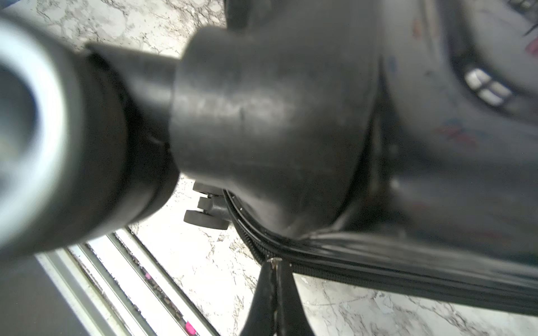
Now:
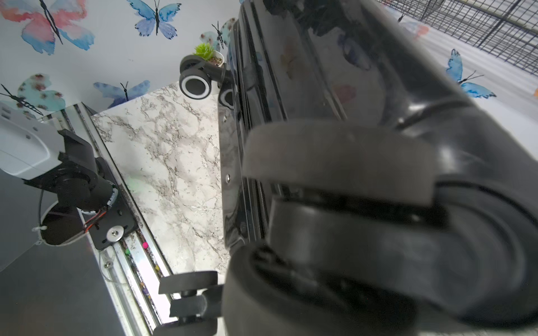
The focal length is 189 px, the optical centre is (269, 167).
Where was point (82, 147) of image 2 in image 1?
out of view
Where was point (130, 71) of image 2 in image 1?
out of view
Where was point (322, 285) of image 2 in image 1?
moved
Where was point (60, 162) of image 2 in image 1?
out of view
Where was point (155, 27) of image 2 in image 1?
out of view
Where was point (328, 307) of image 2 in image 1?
moved
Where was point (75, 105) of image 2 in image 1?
out of view
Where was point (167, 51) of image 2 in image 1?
out of view
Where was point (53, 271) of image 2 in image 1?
out of view
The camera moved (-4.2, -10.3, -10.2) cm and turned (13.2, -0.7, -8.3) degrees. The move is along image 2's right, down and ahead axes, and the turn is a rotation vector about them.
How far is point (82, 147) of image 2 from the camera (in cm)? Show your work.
In image 1: out of view, so can't triangulate
Estimated depth ≈ 30.8 cm
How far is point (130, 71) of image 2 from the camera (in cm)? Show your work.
In image 1: out of view, so can't triangulate
Estimated depth ≈ 54.8 cm
